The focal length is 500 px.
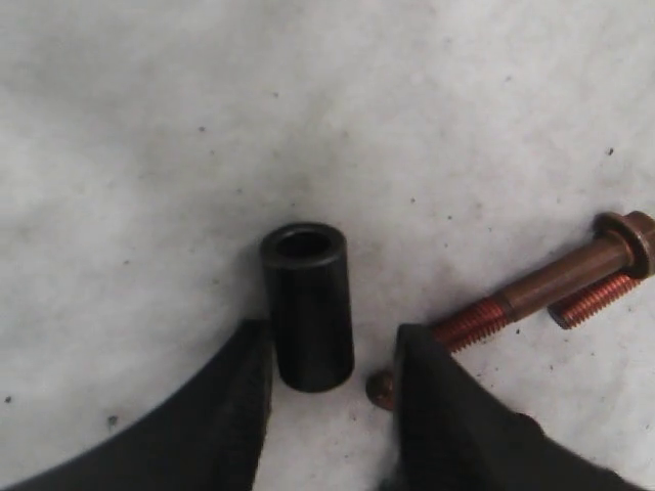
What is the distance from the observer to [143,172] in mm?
89

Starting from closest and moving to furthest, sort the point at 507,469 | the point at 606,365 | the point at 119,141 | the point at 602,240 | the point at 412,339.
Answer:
the point at 507,469
the point at 119,141
the point at 412,339
the point at 602,240
the point at 606,365

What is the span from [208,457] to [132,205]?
0.153 ft

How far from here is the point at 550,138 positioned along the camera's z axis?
122 millimetres

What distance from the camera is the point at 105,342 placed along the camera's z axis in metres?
0.102

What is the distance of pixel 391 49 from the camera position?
97mm

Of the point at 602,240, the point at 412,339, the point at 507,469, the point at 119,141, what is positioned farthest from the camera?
the point at 602,240

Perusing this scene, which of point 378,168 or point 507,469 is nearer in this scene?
point 507,469

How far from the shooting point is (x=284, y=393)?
0.416 ft

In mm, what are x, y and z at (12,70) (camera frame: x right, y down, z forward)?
(-47, -23, 76)

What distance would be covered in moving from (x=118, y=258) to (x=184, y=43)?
0.041 m

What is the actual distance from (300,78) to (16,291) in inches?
2.49

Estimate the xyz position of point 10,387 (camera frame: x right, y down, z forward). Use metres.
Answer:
(-0.061, 0.032, 0.098)

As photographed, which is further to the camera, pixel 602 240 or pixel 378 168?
pixel 602 240

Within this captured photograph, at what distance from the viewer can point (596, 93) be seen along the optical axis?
121mm

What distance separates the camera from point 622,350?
0.180 meters

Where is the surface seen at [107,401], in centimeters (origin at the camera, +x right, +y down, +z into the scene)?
(-4.7, 3.8, 10.8)

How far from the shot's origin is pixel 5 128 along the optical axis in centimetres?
7.9

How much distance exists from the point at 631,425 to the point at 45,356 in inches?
8.61

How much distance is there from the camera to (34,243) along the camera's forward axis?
88 mm

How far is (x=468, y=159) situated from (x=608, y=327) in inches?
3.78

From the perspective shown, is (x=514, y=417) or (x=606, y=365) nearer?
(x=514, y=417)

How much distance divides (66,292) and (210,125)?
4.1 cm
